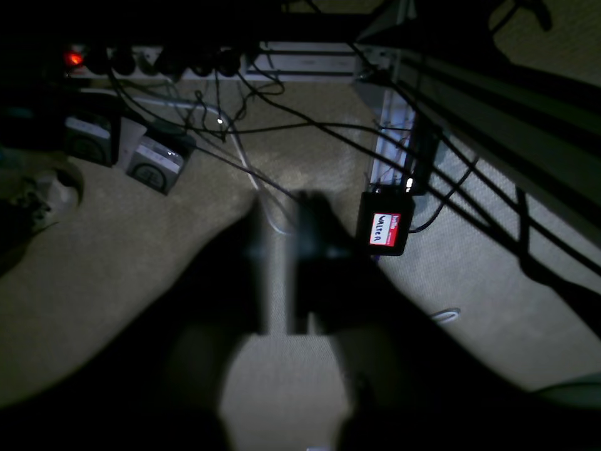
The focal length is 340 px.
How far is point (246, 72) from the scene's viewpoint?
0.552 m

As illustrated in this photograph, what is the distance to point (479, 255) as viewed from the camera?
0.884 m

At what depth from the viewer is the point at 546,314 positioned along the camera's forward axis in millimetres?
976

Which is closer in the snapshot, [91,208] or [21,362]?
[91,208]

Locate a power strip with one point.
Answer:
(74, 58)

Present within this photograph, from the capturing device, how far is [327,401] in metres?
1.158

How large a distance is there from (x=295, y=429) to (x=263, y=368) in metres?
0.347

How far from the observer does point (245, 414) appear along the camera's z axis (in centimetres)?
119.5

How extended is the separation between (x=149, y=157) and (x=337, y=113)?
15.47 inches

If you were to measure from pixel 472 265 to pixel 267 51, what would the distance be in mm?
725

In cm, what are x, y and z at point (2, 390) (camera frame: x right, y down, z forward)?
(-109.5, 60.5, 118.1)

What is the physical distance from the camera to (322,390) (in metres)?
1.128

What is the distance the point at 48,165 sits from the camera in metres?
0.719

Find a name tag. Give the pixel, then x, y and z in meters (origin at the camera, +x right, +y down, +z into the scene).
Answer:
[384, 226], at (0.167, 0.002, 0.686)

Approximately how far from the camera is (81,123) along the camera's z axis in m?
0.649

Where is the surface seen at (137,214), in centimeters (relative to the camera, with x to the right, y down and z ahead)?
(-39.3, -2.6, 80.2)

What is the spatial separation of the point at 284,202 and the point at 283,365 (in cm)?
57.0

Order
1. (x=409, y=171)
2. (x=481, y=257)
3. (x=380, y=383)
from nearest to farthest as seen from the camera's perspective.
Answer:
(x=380, y=383)
(x=409, y=171)
(x=481, y=257)

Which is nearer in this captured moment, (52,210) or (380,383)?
(380,383)
